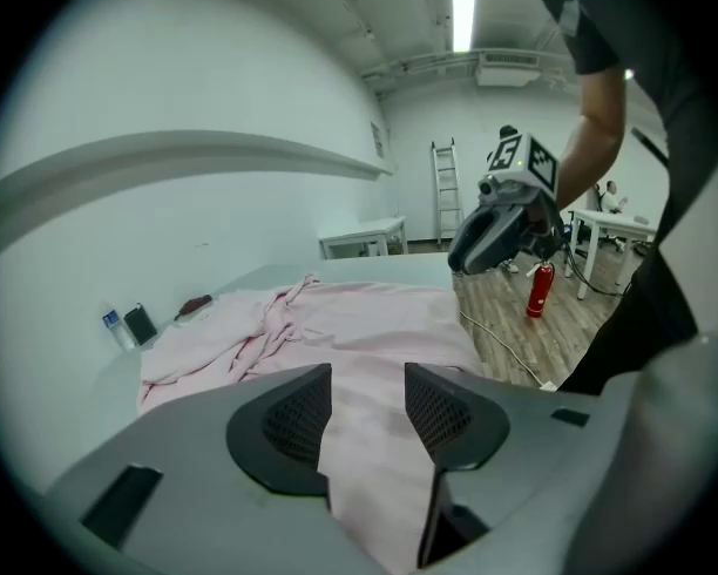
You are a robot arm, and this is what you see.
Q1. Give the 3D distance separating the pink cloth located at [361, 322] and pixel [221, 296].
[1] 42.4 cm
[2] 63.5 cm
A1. [2]

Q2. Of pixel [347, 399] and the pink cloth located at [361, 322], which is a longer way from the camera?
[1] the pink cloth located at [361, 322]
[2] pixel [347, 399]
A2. [1]

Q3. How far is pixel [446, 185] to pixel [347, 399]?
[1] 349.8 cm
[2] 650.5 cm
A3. [1]

